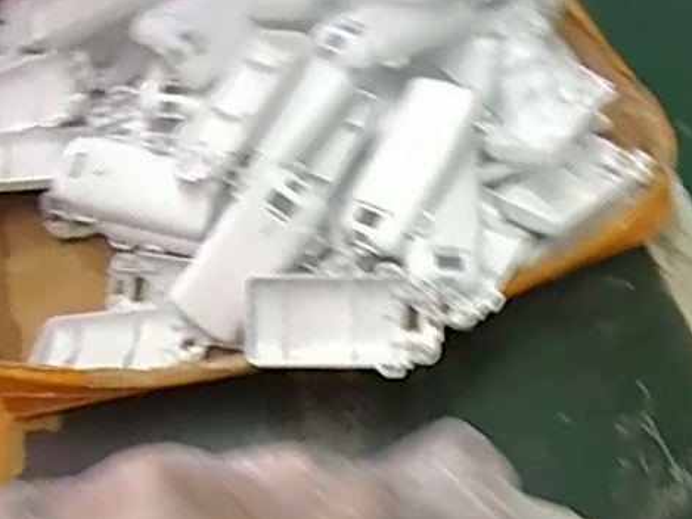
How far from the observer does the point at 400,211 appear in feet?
1.38

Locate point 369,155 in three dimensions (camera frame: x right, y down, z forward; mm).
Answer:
(12, -55, 442)

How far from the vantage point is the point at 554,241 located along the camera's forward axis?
448mm

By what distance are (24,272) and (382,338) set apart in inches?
9.36

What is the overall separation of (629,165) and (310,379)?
0.22m

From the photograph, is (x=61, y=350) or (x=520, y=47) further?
(x=520, y=47)

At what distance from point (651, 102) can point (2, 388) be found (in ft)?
1.30

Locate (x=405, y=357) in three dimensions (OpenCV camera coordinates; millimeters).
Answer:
(29, 49, 417)

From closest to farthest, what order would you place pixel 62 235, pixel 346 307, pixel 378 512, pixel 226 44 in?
pixel 378 512, pixel 346 307, pixel 226 44, pixel 62 235

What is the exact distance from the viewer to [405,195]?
16.58 inches

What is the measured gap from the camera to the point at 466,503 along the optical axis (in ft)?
0.92

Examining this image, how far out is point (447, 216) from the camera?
434 mm

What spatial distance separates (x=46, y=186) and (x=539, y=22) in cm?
32.5

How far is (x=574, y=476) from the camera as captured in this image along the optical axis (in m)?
0.43

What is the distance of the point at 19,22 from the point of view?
1.859ft

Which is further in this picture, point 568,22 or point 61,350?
point 568,22

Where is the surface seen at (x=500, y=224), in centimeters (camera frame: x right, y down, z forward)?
(8.8, -2.0, 47.3)

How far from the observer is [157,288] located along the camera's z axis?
1.592 feet

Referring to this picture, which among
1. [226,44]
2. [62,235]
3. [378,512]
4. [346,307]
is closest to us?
[378,512]

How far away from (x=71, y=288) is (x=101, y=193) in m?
0.09

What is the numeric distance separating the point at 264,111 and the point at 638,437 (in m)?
0.26

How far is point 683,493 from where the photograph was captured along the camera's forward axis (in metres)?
0.42

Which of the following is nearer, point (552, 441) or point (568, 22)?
point (552, 441)
